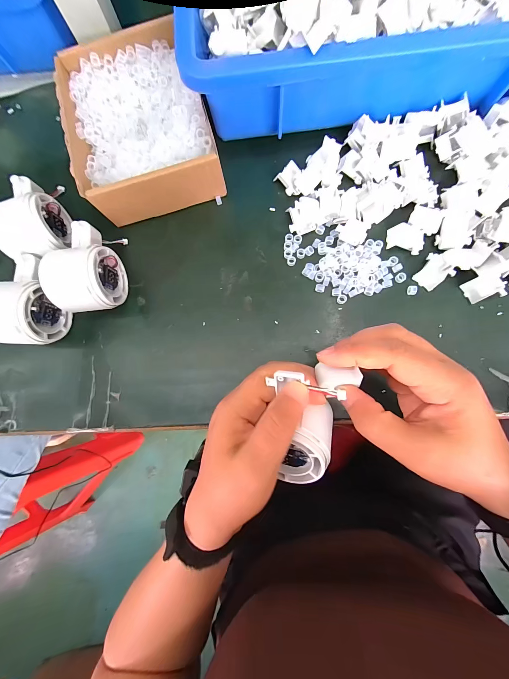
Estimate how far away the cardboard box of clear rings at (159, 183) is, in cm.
26.7
